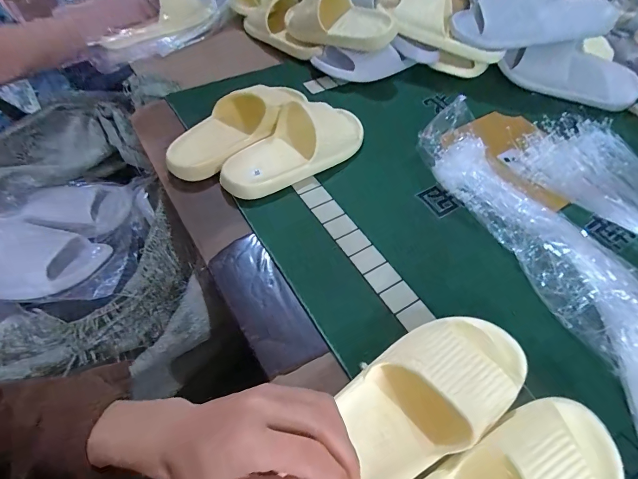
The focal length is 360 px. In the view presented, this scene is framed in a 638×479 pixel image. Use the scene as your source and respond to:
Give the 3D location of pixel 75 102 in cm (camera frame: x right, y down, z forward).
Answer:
(-51.5, -28.9, 76.0)

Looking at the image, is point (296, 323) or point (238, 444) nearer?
point (238, 444)

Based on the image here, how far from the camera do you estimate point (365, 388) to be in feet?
1.106

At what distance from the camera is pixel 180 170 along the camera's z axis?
1.701 ft

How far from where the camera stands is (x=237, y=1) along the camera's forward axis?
35.71 inches

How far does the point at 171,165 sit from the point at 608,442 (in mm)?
585

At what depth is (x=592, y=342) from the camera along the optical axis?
0.399 m

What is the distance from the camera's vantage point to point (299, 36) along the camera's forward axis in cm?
75.4

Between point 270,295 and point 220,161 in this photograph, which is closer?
point 270,295

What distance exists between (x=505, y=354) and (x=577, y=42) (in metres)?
0.620

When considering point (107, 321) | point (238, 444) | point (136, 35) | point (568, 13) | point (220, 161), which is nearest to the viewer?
point (238, 444)

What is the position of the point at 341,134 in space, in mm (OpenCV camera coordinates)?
(35, -161, 553)

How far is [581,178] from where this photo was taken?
0.550 metres

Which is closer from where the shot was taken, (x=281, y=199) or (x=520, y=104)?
(x=281, y=199)

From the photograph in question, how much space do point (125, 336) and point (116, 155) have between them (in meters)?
0.469

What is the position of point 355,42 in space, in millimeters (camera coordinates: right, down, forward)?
(69, -370, 676)

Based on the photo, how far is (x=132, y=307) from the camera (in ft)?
1.568

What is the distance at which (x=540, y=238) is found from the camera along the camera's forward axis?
0.472 metres

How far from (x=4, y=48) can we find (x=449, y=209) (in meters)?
0.848

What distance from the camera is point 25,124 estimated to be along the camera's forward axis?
70.8 cm

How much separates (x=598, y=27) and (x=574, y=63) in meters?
0.061

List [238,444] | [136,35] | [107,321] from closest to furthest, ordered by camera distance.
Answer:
[238,444]
[107,321]
[136,35]

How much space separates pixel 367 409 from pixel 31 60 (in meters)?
0.904
